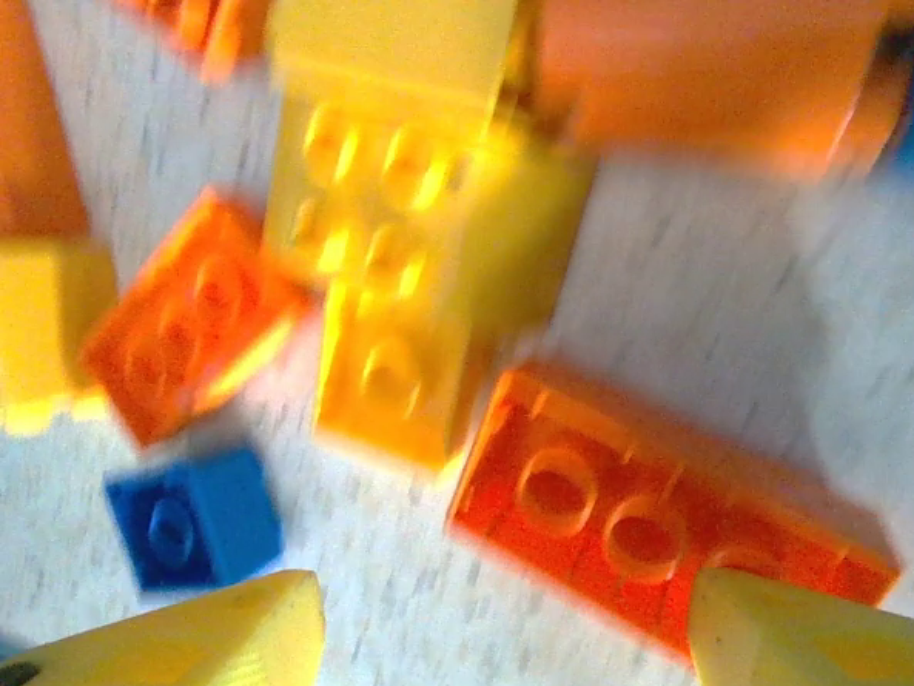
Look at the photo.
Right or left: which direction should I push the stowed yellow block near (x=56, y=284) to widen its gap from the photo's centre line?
Left
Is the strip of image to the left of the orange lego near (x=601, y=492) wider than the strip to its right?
Yes
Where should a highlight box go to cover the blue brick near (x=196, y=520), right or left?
Left
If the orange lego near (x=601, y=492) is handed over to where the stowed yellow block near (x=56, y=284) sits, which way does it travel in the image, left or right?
Left
